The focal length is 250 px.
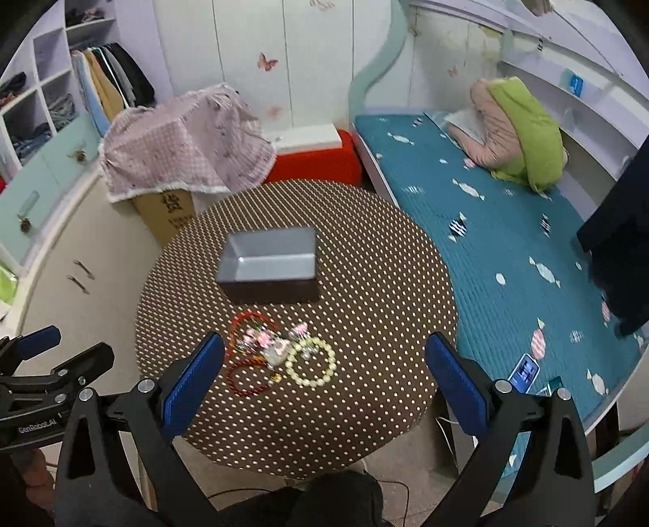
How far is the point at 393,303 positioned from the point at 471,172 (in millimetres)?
1062

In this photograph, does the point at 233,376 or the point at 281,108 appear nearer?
the point at 233,376

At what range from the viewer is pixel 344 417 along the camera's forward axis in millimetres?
264

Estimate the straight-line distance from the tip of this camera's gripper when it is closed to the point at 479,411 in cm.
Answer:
8.6

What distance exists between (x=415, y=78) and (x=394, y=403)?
1.76 meters

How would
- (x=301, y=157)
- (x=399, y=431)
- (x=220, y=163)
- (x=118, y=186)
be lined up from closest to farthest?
(x=399, y=431)
(x=118, y=186)
(x=220, y=163)
(x=301, y=157)

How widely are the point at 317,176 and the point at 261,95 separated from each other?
64.3 cm

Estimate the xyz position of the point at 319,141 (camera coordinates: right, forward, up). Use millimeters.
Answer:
(-23, 1302, 700)

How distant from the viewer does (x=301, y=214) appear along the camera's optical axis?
0.48m

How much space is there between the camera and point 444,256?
73.6cm

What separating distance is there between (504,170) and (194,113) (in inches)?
57.82

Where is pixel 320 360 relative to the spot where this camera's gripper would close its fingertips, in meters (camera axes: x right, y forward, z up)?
(-0.005, 0.182, -0.089)

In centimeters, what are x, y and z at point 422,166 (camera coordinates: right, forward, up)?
(46.6, 105.2, 46.3)

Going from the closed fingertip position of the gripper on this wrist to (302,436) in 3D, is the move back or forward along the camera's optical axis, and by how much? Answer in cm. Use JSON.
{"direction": "forward", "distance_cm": 12.2}

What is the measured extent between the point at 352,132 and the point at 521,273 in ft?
4.15

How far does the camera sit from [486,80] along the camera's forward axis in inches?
34.06

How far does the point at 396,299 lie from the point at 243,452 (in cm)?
30.3

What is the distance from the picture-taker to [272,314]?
1.169 ft

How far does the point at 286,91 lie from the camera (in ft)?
4.11

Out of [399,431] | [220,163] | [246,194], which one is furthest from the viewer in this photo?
[220,163]

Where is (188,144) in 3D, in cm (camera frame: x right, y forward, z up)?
(-50.7, 76.5, 45.0)

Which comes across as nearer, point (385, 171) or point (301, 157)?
point (385, 171)

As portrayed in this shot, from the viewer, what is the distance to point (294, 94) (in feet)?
4.20

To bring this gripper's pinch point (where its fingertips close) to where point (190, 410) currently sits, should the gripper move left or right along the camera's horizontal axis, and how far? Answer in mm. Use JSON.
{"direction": "left", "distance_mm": 51}

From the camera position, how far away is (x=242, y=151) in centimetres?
121.0

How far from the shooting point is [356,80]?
1226 millimetres

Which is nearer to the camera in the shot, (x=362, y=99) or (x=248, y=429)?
(x=248, y=429)
